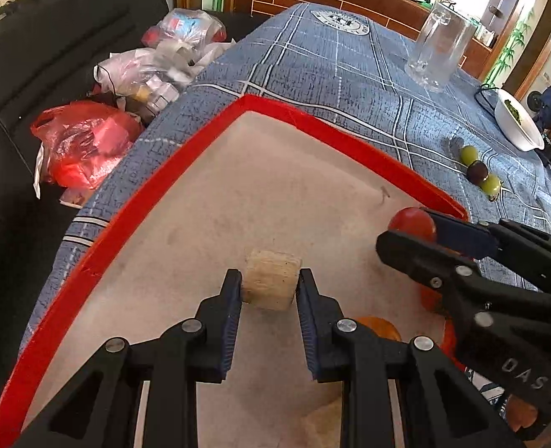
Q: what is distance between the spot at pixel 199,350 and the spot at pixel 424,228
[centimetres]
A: The real-world distance between the spot at pixel 199,350 and the spot at pixel 424,228 is approximately 11.9 centimetres.
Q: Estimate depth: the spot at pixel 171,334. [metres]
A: The z-distance from the camera to the spot at pixel 171,334 is 0.073 metres.
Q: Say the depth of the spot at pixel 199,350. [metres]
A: The spot at pixel 199,350 lies at roughly 0.073 metres from the camera.
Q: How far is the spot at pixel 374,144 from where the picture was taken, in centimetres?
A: The estimated depth of the spot at pixel 374,144 from the camera is 22.3 centimetres.
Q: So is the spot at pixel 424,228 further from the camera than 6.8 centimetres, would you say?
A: yep
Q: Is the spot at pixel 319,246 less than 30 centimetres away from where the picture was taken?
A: yep
